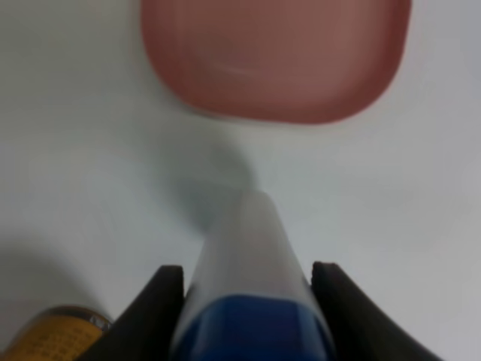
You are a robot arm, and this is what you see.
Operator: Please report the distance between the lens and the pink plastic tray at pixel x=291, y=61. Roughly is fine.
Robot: about 24 cm
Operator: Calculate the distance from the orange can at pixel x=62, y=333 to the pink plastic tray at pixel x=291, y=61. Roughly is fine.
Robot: about 18 cm
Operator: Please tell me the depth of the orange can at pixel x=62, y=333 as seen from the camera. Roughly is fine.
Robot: about 22 cm
